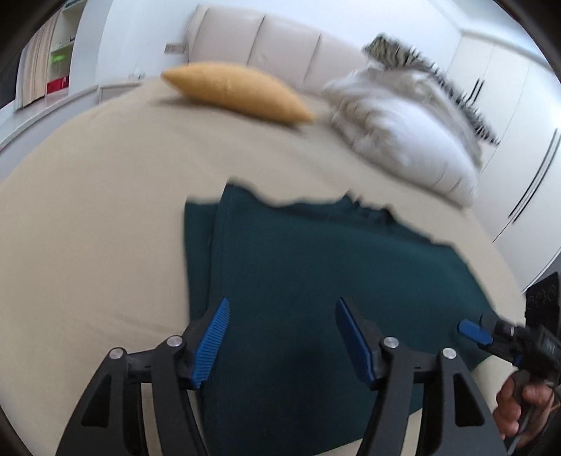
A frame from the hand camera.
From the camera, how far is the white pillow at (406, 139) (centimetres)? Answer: 44.6
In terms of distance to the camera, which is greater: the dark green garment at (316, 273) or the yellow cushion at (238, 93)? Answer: yellow cushion
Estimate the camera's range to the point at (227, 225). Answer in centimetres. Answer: 19.7
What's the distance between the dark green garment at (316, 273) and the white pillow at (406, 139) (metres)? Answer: 0.492
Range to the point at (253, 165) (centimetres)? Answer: 31.7
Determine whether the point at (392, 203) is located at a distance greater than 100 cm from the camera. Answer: no
